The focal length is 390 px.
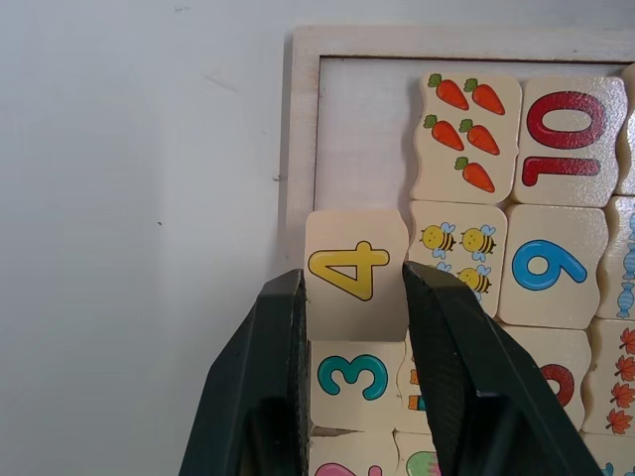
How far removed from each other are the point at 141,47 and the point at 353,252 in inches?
3.60

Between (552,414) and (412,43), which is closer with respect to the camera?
(552,414)

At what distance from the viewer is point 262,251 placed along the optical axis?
122 millimetres

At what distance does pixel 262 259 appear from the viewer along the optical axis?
4.82 inches

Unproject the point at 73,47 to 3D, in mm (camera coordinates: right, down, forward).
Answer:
(-76, -60, 121)

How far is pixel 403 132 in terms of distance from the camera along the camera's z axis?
11.3 centimetres

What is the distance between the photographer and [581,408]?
11.5cm

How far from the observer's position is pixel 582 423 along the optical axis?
0.115 m

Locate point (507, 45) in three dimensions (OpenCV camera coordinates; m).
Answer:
(0.054, -0.054, 0.107)

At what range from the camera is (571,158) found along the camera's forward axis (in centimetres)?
10.7

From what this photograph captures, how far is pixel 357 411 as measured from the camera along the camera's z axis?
0.403 ft

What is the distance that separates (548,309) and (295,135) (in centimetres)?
9.1

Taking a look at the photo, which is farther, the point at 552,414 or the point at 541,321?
the point at 541,321

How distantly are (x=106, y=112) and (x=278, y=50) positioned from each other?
5.8 centimetres

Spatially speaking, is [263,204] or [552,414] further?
[263,204]

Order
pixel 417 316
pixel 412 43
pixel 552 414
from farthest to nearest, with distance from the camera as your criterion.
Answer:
pixel 412 43, pixel 417 316, pixel 552 414

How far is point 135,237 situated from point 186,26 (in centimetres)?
6.8

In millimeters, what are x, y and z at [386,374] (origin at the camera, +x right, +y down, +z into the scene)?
(22, 42, 120)

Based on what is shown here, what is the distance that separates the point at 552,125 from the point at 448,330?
0.074 m

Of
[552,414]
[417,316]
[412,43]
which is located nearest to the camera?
[552,414]

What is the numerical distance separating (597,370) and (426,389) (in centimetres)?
6.7

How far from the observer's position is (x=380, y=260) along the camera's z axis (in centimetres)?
9.9

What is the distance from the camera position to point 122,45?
0.120 m
